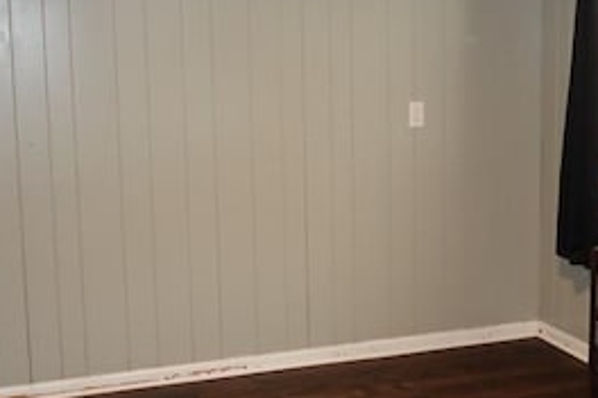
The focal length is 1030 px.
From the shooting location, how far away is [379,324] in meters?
4.78

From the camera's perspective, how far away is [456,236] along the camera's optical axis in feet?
15.8

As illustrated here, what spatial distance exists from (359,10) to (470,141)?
822 millimetres

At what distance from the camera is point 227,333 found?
4.57 meters

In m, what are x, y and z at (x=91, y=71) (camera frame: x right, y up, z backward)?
(-0.84, 0.52, -4.23)

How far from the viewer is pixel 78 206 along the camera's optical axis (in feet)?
14.1

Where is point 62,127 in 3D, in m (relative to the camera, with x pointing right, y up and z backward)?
(-0.95, 0.29, -4.23)

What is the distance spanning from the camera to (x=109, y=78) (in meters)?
4.25

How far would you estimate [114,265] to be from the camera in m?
4.39

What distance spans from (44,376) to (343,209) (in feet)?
4.78

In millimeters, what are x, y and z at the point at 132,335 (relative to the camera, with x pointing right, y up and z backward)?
(-703, -581, -4452)

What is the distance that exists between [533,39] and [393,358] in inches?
64.5

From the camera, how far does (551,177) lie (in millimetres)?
4826

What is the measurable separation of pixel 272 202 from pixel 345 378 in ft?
2.74

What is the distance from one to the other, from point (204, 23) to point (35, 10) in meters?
0.68

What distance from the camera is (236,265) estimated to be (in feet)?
14.9

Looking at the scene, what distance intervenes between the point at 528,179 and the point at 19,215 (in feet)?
7.64

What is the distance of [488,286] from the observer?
16.1 feet
